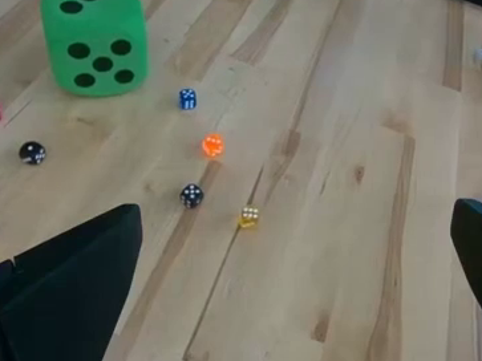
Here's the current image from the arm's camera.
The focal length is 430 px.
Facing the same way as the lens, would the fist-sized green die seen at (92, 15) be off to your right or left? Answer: left
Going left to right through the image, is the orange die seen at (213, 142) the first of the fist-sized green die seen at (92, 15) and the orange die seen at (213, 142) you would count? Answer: no
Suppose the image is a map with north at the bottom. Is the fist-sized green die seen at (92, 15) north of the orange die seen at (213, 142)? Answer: no
